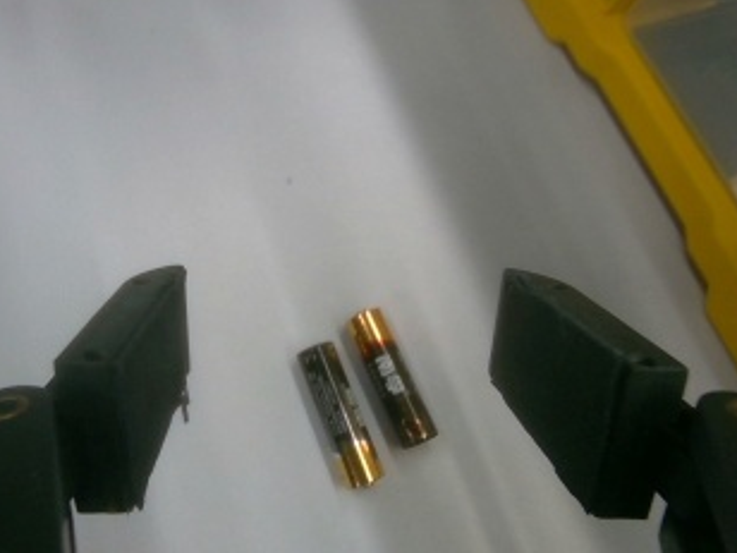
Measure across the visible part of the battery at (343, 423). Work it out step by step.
Real span ~ 4.8 cm
Edge pixels: (313, 346), (367, 484)
Span in pixels = sqrt((367 - 313)**2 + (484 - 346)**2) = 148 px
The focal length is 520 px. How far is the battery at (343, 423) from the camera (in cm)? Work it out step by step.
Distance = focal length * real span / span in pixels = 520 * 4.8 / 148 = 16.9 cm
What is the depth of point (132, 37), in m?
0.233
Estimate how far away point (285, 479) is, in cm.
17.7
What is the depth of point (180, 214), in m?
0.207
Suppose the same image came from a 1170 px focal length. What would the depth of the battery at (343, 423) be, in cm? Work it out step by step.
Distance = focal length * real span / span in pixels = 1170 * 4.8 / 148 = 37.9 cm
